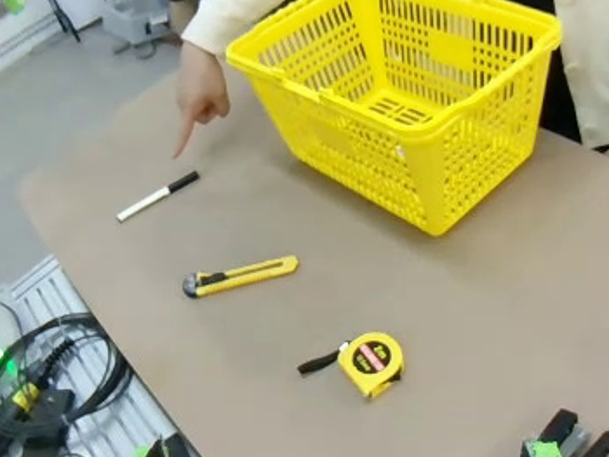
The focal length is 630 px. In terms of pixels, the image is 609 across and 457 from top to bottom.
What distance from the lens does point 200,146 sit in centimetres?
98.2

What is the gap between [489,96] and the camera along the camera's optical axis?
0.58 metres

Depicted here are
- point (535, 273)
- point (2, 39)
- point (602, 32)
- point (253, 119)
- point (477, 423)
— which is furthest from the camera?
point (2, 39)

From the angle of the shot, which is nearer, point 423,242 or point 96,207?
point 423,242

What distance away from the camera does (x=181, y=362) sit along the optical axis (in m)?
0.69

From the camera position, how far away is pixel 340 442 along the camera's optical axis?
0.57 meters

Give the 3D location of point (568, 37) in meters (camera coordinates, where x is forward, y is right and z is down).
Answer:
(0.745, 0.339, -0.252)

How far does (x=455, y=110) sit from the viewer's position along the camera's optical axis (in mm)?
566

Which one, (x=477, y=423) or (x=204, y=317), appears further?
(x=204, y=317)

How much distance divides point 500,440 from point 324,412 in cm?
17.3

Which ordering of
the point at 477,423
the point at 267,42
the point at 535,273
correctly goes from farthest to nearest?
the point at 267,42 > the point at 535,273 > the point at 477,423

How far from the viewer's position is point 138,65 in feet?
10.98

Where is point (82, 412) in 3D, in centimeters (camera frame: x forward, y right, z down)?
(82.3, -31.4, 25.5)

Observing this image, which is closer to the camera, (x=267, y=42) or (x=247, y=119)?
(x=267, y=42)

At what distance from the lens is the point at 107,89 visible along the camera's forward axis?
3.25m

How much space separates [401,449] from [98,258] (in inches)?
20.31

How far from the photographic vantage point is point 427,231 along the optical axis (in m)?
0.73

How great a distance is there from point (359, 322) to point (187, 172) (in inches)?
16.10

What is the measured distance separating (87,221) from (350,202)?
1.357ft

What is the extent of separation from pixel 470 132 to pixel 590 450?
32.9cm

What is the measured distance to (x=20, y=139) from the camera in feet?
10.35

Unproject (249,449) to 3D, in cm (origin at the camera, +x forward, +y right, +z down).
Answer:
(59.2, -5.5, 21.6)

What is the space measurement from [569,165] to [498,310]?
0.24 m
